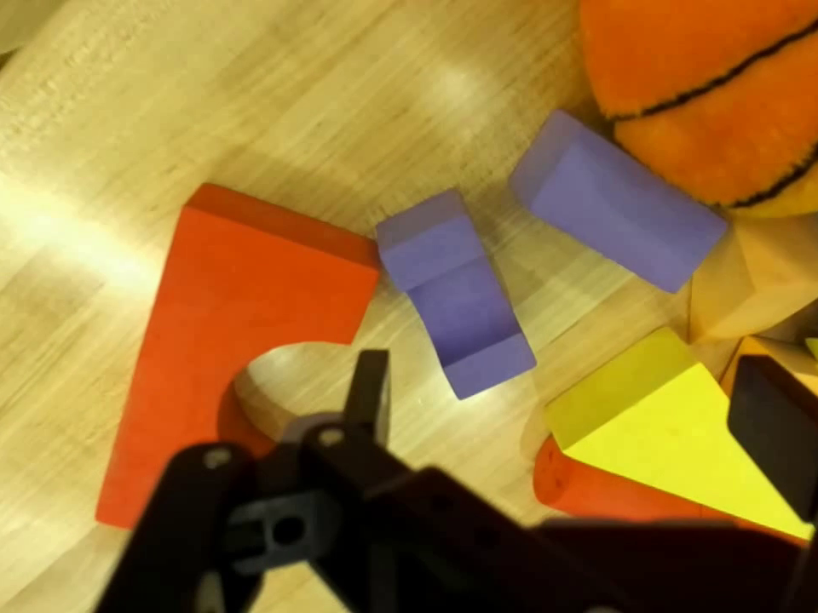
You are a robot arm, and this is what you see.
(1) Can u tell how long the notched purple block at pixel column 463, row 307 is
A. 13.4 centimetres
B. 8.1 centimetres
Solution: B
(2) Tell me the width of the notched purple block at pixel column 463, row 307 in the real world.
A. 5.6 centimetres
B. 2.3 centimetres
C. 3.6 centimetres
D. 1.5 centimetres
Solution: C
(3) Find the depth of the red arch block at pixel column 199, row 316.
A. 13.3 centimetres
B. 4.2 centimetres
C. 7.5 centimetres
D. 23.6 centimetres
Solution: D
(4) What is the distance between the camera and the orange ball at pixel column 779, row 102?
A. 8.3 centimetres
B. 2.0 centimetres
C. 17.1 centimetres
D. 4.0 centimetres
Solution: C
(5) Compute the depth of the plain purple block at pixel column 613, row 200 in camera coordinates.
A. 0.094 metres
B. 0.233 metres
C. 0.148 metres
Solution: B
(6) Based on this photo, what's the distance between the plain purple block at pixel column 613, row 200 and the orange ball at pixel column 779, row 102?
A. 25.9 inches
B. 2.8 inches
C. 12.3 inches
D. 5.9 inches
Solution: B
